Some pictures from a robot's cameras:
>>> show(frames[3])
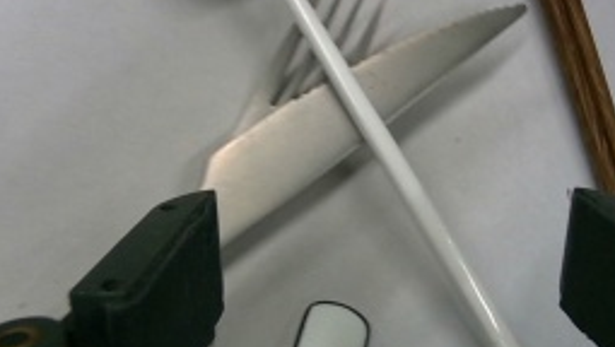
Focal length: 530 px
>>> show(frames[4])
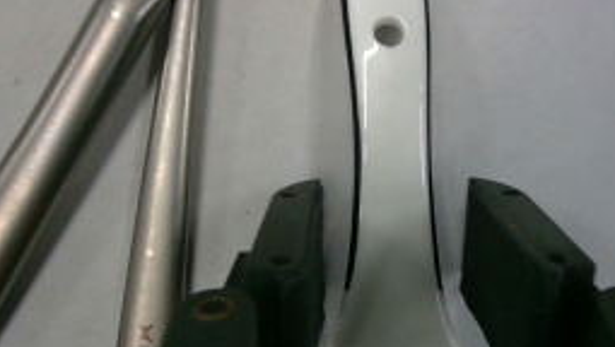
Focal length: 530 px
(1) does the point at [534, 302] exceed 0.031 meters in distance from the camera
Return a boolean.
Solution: true
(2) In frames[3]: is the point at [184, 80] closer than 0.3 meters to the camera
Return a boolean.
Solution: true
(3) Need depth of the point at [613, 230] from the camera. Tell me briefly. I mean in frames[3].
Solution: 0.080 meters.
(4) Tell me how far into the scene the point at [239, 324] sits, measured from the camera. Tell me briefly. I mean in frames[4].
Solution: Depth: 0.060 meters.
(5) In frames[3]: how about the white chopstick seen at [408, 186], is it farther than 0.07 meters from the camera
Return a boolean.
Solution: true
